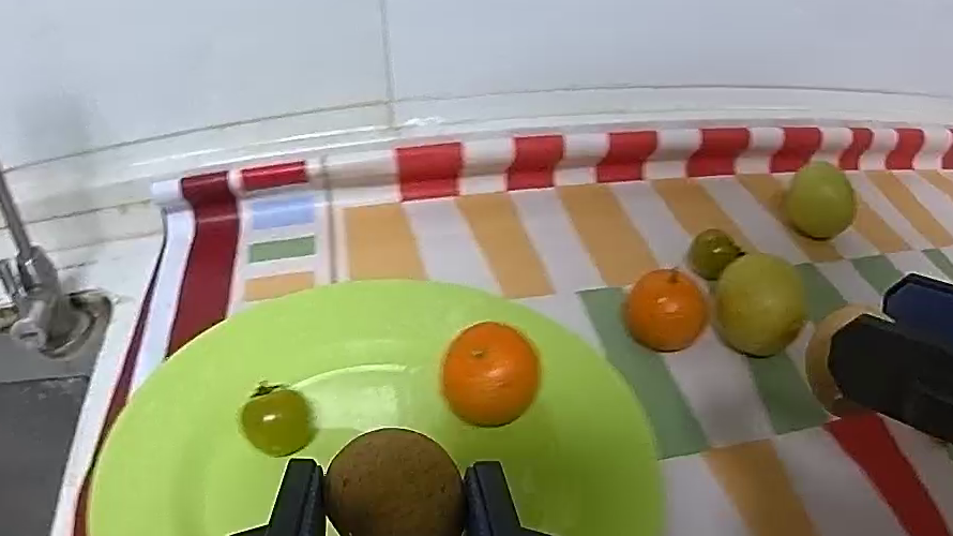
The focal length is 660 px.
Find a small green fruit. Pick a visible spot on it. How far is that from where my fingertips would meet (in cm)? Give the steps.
Where the fingertips would meet: pixel (391, 484), depth ~ 13.1 cm
Small green fruit: pixel (278, 418), depth ~ 25.4 cm
Ahead = object depth - fingertip depth = 25.4 - 13.1 = 12.3 cm
Right of the fingertips ~ -4.4 cm
Down from the fingertips ~ 0.7 cm
Straight-line distance = sqrt(ahead**2 + right**2 + down**2) = sqrt(12.3**2 + (-4.4)**2 + 0.7**2) = 13.1 cm
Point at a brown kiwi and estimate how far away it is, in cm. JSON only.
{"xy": [394, 515], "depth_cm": 11.2}
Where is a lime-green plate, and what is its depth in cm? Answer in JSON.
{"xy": [185, 474], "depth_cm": 25.2}
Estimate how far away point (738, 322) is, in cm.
28.0
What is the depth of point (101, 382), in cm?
31.8
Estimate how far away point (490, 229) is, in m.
0.39
